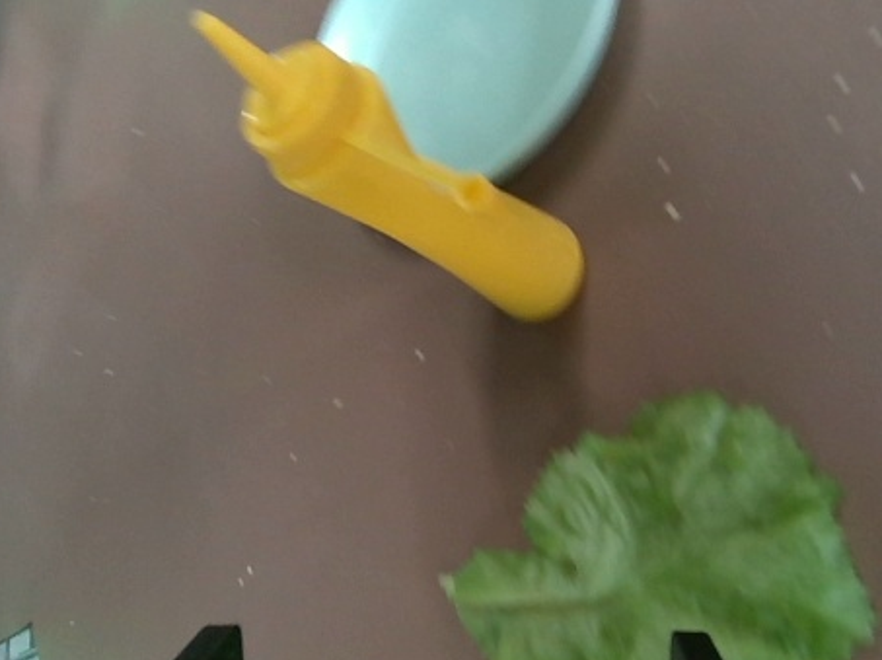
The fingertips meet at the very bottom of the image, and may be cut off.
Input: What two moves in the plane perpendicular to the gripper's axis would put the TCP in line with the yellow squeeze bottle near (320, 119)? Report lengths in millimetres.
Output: 44 mm to the left and 126 mm up
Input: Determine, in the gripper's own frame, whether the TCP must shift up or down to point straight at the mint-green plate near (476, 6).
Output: up
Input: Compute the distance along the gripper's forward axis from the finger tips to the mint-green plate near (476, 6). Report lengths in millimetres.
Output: 264 mm
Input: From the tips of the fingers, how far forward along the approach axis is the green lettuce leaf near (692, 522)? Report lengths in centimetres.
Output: 10.5 cm
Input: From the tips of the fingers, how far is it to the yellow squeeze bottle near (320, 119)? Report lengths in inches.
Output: 5.9 in
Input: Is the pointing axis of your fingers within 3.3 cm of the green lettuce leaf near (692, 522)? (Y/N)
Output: N
